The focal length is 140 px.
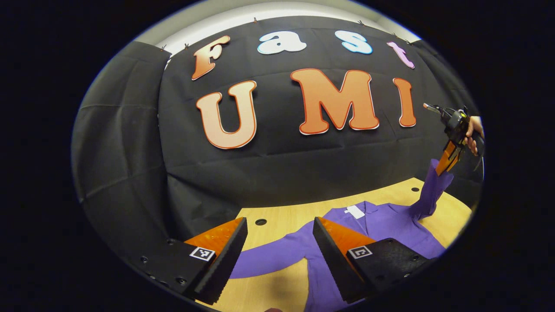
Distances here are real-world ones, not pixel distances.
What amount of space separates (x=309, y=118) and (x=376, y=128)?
0.333 meters

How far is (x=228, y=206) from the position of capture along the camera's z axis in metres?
0.756

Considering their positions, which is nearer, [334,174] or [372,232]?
[372,232]

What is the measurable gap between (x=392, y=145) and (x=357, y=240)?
0.717 metres

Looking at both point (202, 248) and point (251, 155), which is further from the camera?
point (251, 155)

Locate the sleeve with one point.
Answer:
(429, 190)

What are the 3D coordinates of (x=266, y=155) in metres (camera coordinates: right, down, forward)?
(-0.049, -0.020, 0.618)

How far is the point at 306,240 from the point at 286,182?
1.064ft

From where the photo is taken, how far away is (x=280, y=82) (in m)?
0.510

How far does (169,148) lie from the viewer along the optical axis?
0.631 m

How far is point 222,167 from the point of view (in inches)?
25.71

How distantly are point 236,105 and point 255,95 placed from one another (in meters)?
0.098

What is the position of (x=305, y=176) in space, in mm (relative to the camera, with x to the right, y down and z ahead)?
(135, 91, 641)

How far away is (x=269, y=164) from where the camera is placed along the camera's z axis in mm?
632

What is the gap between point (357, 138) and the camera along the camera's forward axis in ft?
1.838

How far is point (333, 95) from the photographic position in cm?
49.7

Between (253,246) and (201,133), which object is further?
(201,133)

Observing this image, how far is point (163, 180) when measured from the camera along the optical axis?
60.0 cm
